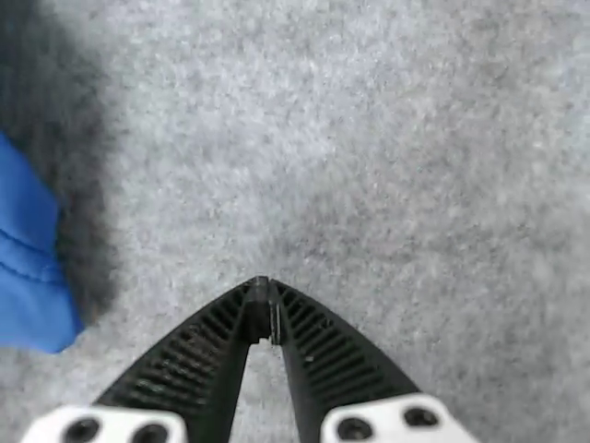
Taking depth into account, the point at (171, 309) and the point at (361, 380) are 0.076 meters apart.
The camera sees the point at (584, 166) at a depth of 0.141 meters.
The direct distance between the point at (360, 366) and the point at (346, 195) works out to 0.063 meters.
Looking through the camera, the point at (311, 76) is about 0.137 meters away.
